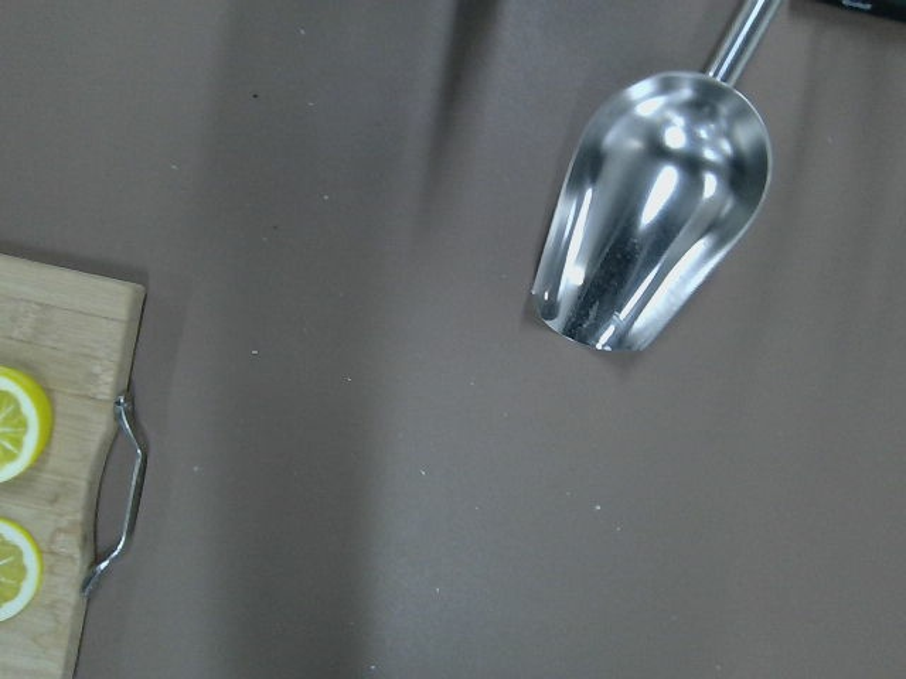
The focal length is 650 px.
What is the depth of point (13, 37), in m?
0.36
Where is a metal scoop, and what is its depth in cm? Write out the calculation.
Location: (666, 184)
Opposite edges: (599, 348), (723, 38)
Size in pixels = √((723 - 599)² + (348 - 38)²) = 334 px
Real size ≈ 18.3 cm
Distance = focal length · real size / size in pixels = 650 · 18.3 / 334 = 35.6 cm
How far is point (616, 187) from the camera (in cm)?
33.9
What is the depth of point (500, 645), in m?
0.38
